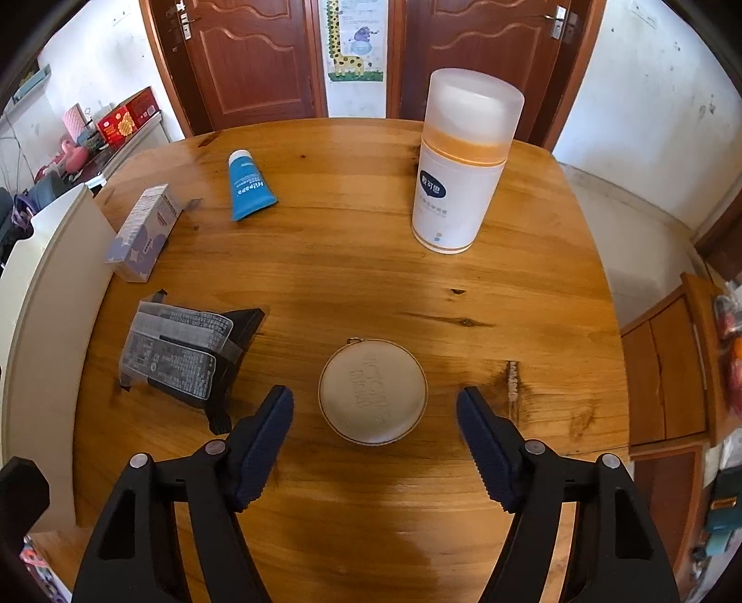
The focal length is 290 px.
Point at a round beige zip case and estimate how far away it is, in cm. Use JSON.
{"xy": [372, 381], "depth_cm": 13.3}
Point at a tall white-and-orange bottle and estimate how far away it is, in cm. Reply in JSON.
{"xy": [472, 114], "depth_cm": 9.6}
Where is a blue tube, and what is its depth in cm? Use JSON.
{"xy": [251, 193], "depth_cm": 19.6}
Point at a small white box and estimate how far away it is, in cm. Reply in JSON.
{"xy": [135, 250], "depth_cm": 15.9}
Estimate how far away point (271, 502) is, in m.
0.12
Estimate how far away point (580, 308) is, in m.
0.17
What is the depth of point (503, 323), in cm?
16.3
